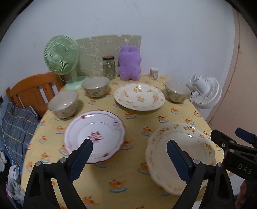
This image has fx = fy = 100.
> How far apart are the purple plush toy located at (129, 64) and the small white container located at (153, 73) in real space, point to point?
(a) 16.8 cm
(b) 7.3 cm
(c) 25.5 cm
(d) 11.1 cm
a
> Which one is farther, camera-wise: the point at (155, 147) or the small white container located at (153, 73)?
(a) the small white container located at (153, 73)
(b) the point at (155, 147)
a
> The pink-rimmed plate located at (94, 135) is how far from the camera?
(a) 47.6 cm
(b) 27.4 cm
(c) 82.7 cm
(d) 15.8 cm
b
